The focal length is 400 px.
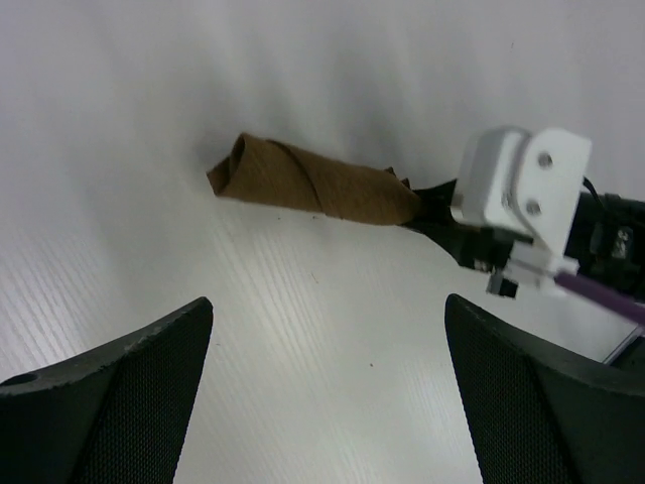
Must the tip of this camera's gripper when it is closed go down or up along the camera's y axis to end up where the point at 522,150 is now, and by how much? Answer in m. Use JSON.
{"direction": "up", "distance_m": 0.059}

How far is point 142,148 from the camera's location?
240 millimetres

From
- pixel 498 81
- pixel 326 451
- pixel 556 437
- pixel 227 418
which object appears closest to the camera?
pixel 556 437

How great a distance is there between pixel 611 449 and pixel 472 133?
0.350 m

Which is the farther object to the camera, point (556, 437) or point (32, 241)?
point (32, 241)

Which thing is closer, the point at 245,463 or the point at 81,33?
the point at 81,33

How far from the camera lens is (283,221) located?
0.949 ft

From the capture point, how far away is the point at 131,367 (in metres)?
0.089

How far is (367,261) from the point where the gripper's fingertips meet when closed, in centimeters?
18.2

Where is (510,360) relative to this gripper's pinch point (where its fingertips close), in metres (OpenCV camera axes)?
(0.045, 0.009, -0.056)

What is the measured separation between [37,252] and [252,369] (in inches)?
6.08

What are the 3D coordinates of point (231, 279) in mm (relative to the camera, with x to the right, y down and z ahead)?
(-67, 25, 274)

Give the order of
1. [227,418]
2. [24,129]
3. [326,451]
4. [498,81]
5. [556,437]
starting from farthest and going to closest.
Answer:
[498,81] → [326,451] → [227,418] → [24,129] → [556,437]

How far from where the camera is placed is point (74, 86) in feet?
0.723

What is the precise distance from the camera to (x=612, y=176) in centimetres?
49.7

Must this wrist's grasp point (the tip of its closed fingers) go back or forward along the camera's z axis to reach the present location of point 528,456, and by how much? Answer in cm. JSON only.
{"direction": "back", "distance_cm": 6.5}

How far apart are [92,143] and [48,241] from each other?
61mm

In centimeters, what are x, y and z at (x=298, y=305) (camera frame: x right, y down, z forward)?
(-2.2, 4.6, 30.1)

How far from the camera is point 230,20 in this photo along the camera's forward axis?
0.843ft

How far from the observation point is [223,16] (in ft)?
0.836

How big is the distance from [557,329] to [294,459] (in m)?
0.349

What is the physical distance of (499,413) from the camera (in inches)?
3.92

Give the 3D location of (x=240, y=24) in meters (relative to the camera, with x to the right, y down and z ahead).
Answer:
(-0.058, -0.146, 0.261)

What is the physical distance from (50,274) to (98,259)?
2.5 cm

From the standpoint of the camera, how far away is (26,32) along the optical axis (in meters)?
0.209

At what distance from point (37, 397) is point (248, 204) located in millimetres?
221

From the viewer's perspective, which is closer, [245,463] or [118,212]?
[118,212]
